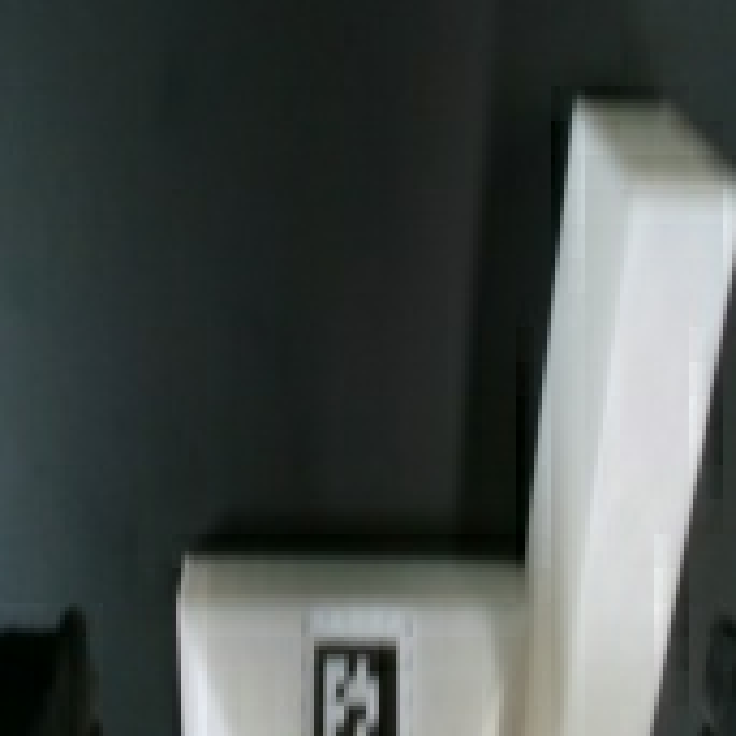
Query: So how far away from us is the spot at pixel x=92, y=475 in this picture? In millimeters, please. Roughly is fine.
Result: It's about 162 mm away.
Query: So how far is the spot at pixel x=2, y=131 from the spot at pixel x=600, y=686? In millimeters, please. Roughly is fine.
Result: They're about 143 mm apart.
Query: Find the depth of the spot at pixel x=290, y=333. In millimeters, please. Roughly is fine.
Result: I'd say 156 mm.
